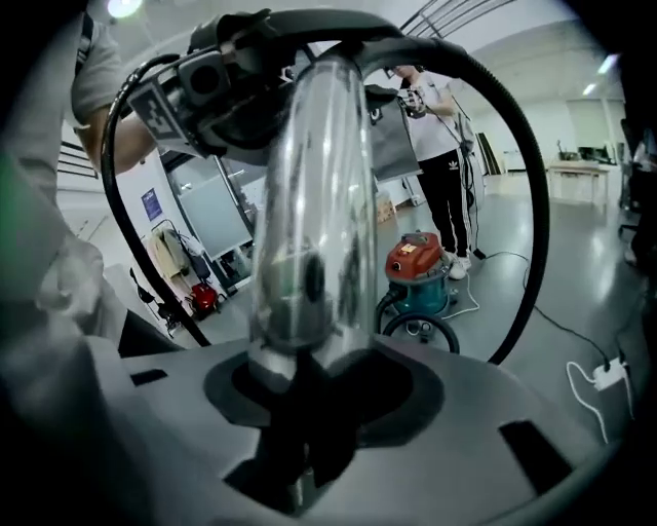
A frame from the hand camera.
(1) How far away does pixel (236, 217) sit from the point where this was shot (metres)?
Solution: 2.44
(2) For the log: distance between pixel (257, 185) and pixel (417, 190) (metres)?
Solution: 3.17
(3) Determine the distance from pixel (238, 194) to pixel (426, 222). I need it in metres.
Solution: 3.00
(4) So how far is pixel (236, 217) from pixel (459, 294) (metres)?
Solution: 3.02
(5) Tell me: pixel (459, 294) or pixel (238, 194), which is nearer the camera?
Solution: pixel (459, 294)
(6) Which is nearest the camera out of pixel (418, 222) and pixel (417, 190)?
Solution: pixel (418, 222)
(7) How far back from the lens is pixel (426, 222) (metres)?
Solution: 2.02
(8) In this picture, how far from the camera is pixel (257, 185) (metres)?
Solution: 2.40
